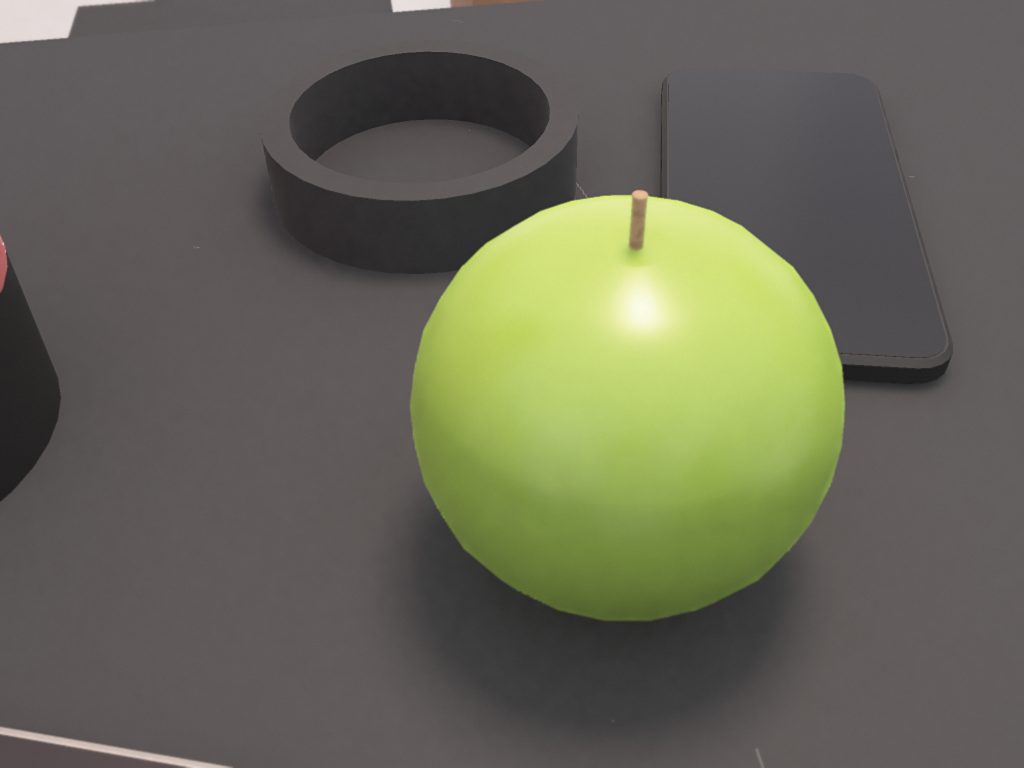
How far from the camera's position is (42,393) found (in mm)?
253

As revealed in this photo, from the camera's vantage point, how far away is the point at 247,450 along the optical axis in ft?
0.830

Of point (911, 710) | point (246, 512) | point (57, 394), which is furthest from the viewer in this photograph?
point (57, 394)

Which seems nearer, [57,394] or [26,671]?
[26,671]

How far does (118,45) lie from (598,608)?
0.316 metres

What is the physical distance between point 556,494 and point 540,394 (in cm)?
1.6

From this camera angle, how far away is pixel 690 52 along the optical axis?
0.395 meters

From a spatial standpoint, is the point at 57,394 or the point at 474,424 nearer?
the point at 474,424

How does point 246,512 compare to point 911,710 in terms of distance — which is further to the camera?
point 246,512

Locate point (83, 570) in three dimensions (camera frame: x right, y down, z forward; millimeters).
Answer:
(-90, 39, 228)

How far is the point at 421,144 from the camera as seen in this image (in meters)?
0.351

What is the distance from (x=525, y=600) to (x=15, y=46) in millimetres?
313

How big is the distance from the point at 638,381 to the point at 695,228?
3.5 cm

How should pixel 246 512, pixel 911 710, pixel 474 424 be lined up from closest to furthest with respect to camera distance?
pixel 474 424 < pixel 911 710 < pixel 246 512

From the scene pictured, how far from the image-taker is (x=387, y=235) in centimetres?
29.3

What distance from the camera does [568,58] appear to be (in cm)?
39.3

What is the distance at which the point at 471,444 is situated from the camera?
0.180 metres

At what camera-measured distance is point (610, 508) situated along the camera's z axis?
0.563 ft

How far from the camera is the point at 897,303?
0.276 meters

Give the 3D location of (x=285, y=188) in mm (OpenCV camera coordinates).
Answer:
(-63, -54, 302)

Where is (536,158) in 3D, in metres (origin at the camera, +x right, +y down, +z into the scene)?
(0.007, -0.062, 0.299)

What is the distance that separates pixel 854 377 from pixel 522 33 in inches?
8.22
